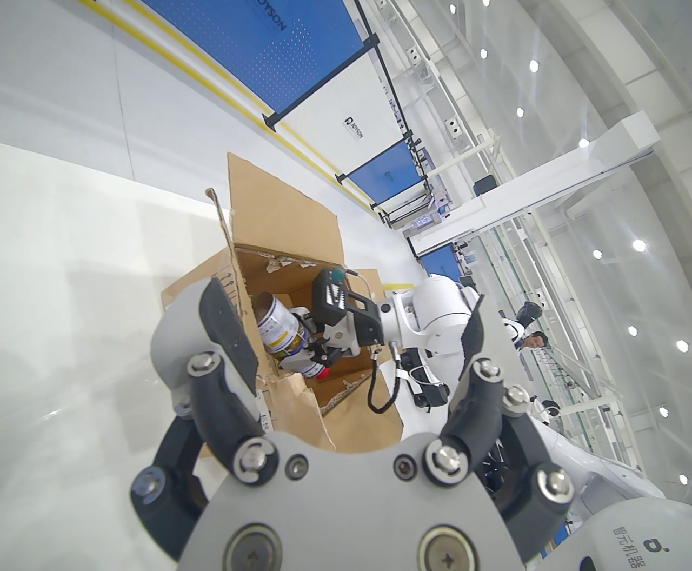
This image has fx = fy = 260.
<question>Say the depth of the spot at <448, 257>. (Unit: cm) A rough figure will do. Don't use digits.</question>
<answer>six hundred thirty-four centimetres</answer>
<question>I wonder if the can seen at <278, 324> is further away from the camera than the spot at <430, 405>. Reply YES or NO.</question>
<answer>NO</answer>
<question>Which of the spot at <498, 116> and the spot at <70, 217> is at the front, depth-wise?</question>
<answer>the spot at <70, 217></answer>
<question>What's farther from the viewpoint: the spot at <592, 113> or the spot at <283, 213>?</question>
<answer>the spot at <592, 113></answer>
<question>Could you tell me how far apart the spot at <283, 213> and the can seen at <278, 324> really are in cm? A rough figure will do. Don't use digits.</question>
<answer>eighteen centimetres</answer>
